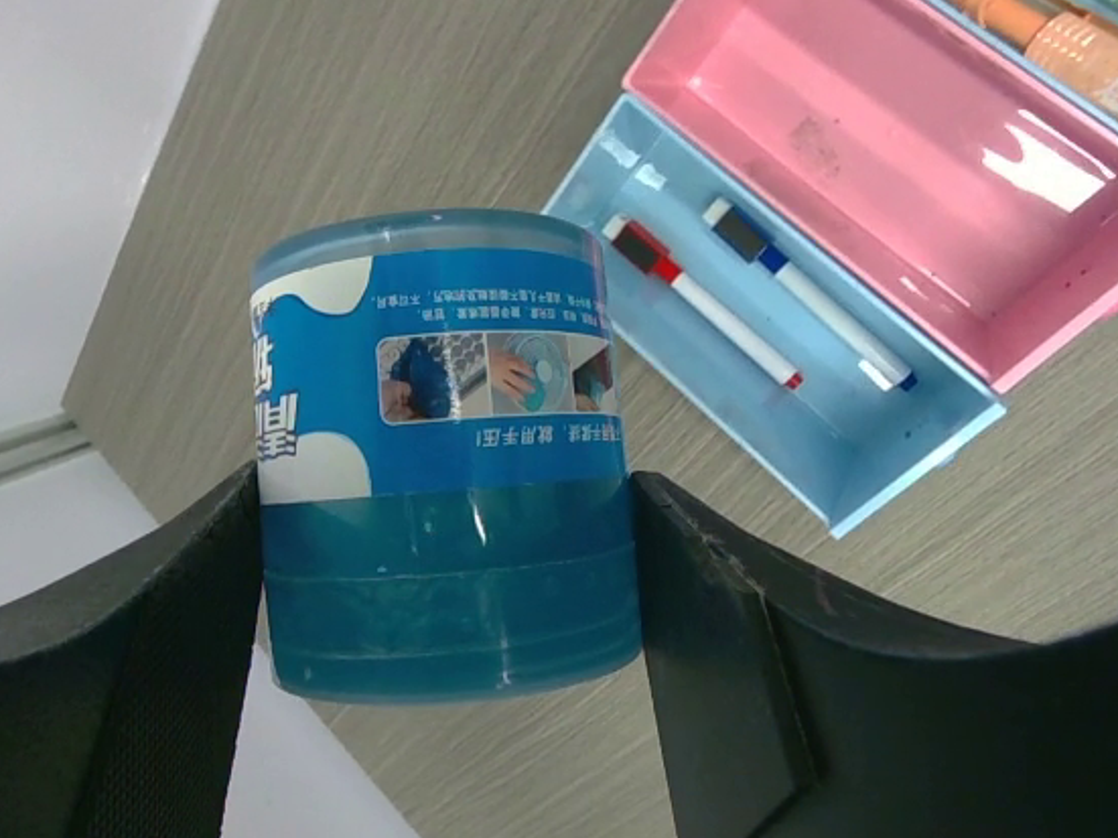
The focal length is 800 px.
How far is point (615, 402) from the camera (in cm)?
13.0
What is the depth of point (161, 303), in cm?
55.7
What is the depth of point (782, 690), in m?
0.08
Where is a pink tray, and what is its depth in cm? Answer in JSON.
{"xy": [936, 167], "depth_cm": 30.5}
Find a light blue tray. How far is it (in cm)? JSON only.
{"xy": [843, 441], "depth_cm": 34.7}
